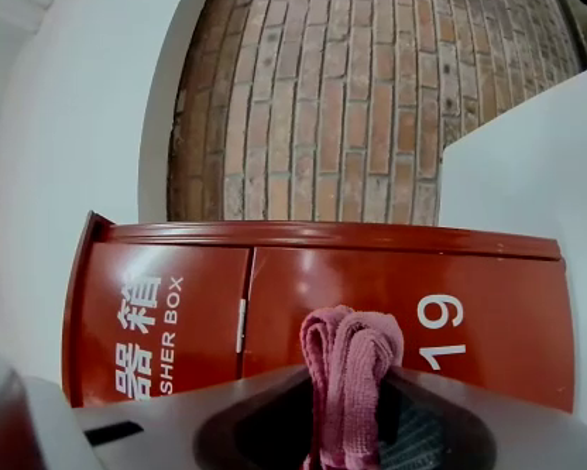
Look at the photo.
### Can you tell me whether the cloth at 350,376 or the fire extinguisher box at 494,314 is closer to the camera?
The closer one is the cloth.

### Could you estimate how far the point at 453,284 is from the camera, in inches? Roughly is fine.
Its depth is about 5 inches.

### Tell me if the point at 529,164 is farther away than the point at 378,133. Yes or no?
no

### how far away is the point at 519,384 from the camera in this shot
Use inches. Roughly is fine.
Estimated at 3 inches.

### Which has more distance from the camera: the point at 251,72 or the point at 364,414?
The farther one is the point at 251,72.

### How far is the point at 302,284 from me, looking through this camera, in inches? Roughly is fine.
6 inches.

